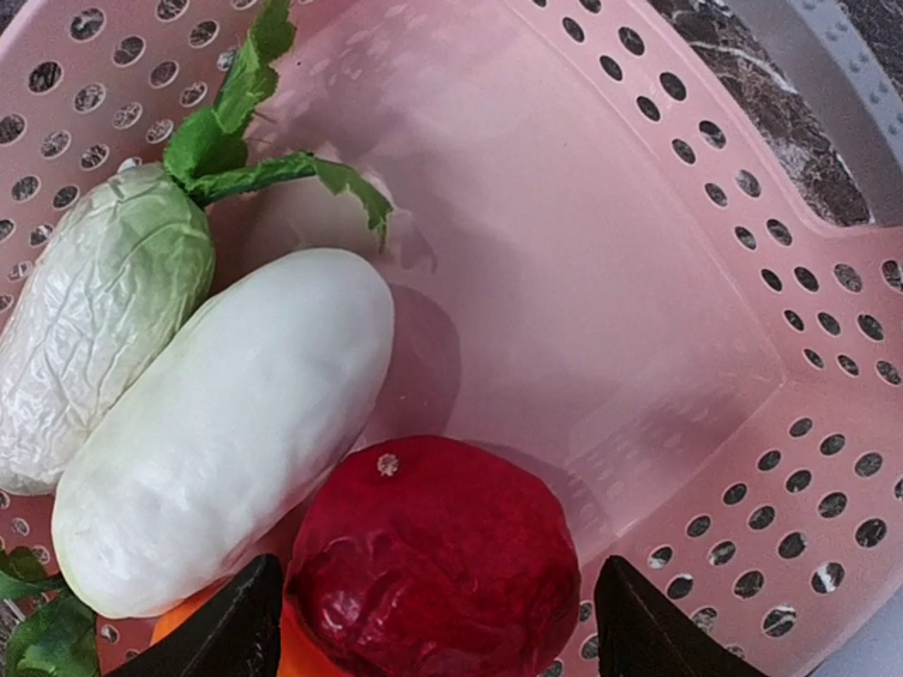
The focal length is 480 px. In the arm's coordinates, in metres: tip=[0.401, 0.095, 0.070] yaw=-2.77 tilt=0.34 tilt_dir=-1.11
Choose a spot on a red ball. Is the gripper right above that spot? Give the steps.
Red ball: pixel (433, 567)
Spot straight below the gripper: (440, 584)
Error right in the image ≈ -0.002 m
Error up in the image ≈ 0.009 m
Image right, in the arm's axes = (cos(yaw), sin(yaw)) = (cos(-2.77), sin(-2.77)) = (-0.932, -0.363)
Image up, in the arm's axes = (-sin(yaw), cos(yaw)) = (0.363, -0.932)
Move = error right × image right + error up × image up = -0.002 × (-0.932, -0.363) + 0.009 × (0.363, -0.932) = (0.005, -0.008) m
Goal = tip + move = (0.401, 0.095) + (0.005, -0.008) = (0.406, 0.087) m
Distance to move = √(0.005² + (-0.008)²) = 0.009 m
Lined up (within 0.02 m)? 0.009 < 0.02, so yes
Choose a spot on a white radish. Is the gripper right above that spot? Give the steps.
White radish: pixel (258, 395)
Spot straight below the gripper: (440, 584)
Error right in the image ≈ -0.038 m
Error up in the image ≈ 0.041 m
Image right, in the arm's axes = (cos(yaw), sin(yaw)) = (cos(-2.77), sin(-2.77)) = (-0.932, -0.363)
Image up, in the arm's axes = (-sin(yaw), cos(yaw)) = (0.363, -0.932)
Move = error right × image right + error up × image up = -0.038 × (-0.932, -0.363) + 0.041 × (0.363, -0.932) = (0.050, -0.024) m
Goal = tip + move = (0.401, 0.095) + (0.050, -0.024) = (0.451, 0.071) m
Distance to move = √(0.050² + (-0.024)²) = 0.055 m
Lined up (within 0.02 m)? 0.055 ≥ 0.02, so no
